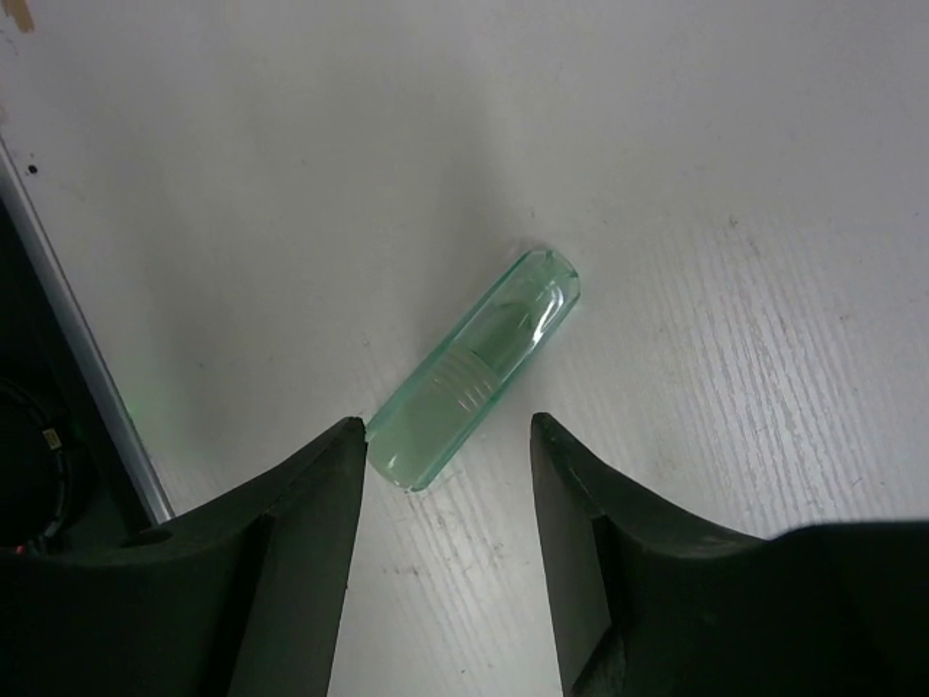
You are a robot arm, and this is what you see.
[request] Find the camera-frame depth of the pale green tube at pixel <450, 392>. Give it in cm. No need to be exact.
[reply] approximately 17 centimeters
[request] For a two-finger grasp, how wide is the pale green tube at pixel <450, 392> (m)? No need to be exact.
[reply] approximately 0.02 meters
